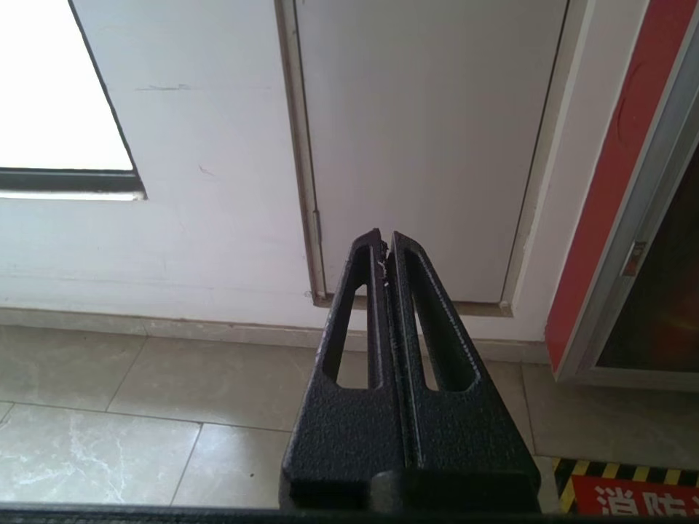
estimated depth of the hazard-striped red floor marking located at (677, 490) = 113cm.
viewer distance to the spot at pixel (628, 167) = 84cm.
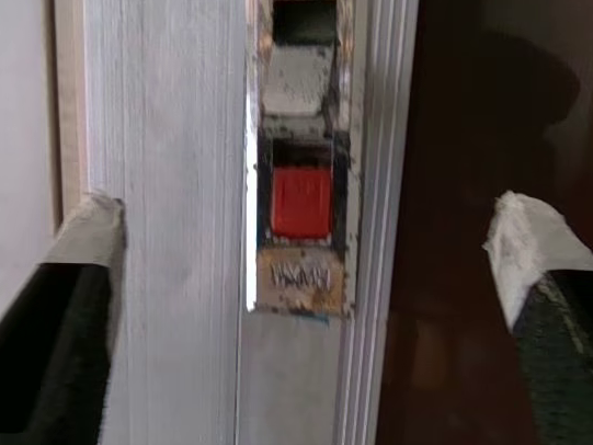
estimated depth of the spot at pixel (35, 48) = 37cm.
viewer distance to the spot at pixel (2, 117) = 38cm.
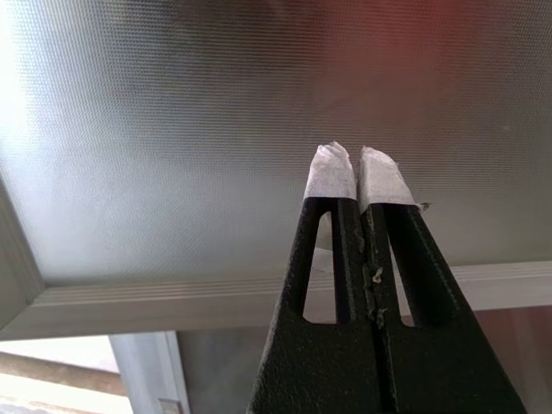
estimated depth of the spot at pixel (208, 363) = 50cm.
viewer distance to the spot at pixel (427, 22) = 27cm.
